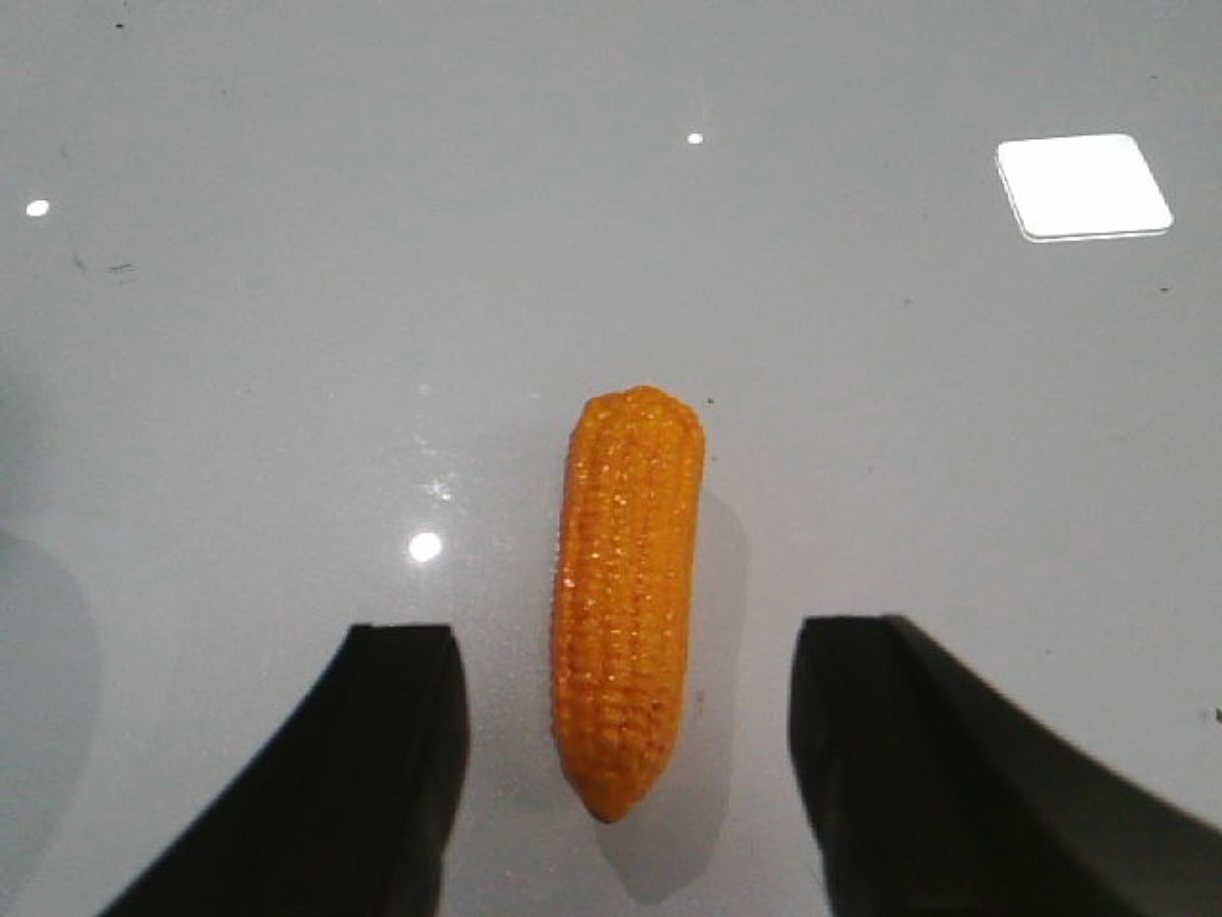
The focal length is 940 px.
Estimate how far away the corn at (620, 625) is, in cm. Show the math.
Physical size ≈ 13.4 cm
Opposite edges: (604, 820), (640, 388)
Size in the image = sqrt((640 - 604)^2 + (820 - 388)^2) = 433 px
Distance from the camera = focal length * physical size / size in the image = 940 * 13.4 / 433 = 29.1 cm
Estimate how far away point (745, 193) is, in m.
0.43
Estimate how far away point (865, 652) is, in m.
0.10
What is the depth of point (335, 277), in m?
0.42
